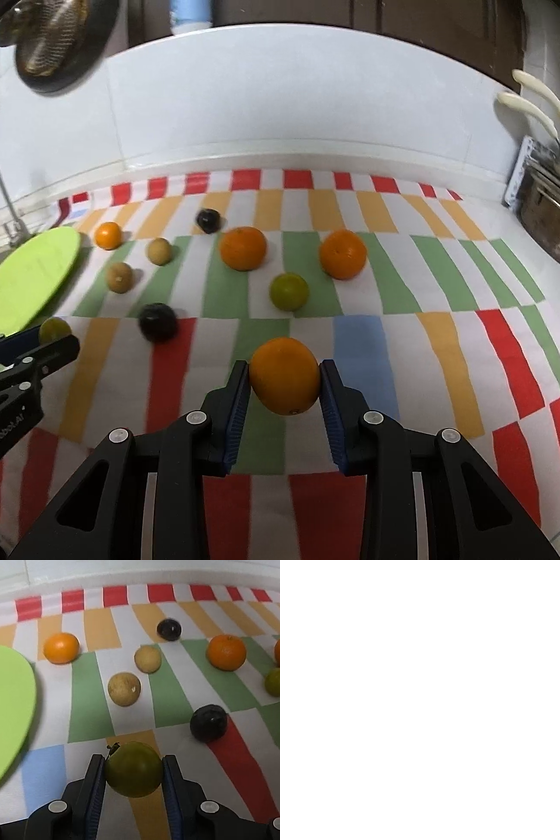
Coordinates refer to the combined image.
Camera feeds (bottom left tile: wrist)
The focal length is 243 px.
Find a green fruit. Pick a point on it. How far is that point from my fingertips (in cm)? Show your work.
Where the fingertips would meet: pixel (132, 763), depth ≈ 13.1 cm
Green fruit: pixel (133, 769), depth ≈ 10.6 cm
Ahead = object depth - fingertip depth = 10.6 - 13.1 = -2.5 cm
Right of the fingertips ≈ 0.0 cm
Down from the fingertips ≈ -0.4 cm
Total distance = √(ahead² + right² + down²) = √((-2.5)² + 0.0² + (-0.4)²) = 2.5 cm
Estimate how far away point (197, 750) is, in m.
0.177
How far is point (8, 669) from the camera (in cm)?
21.8
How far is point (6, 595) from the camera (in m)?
0.309
